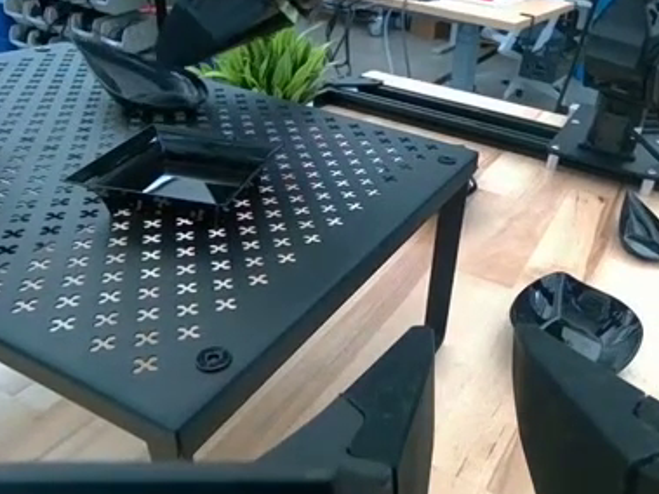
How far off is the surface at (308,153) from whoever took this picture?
about 0.289m
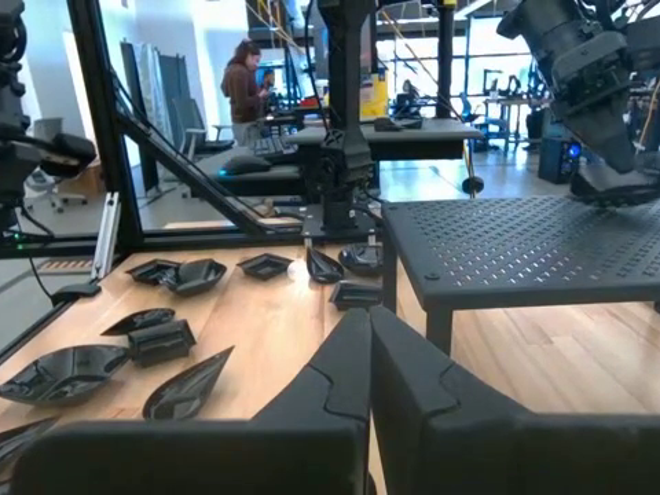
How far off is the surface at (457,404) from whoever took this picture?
about 0.062m
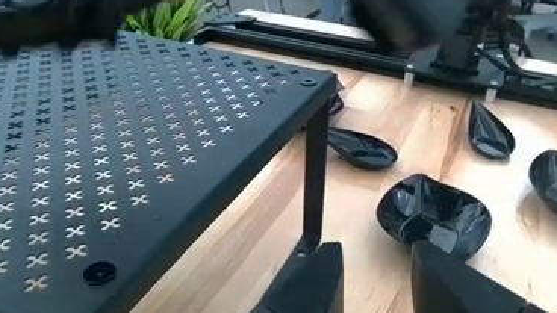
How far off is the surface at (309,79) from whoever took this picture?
about 0.292m
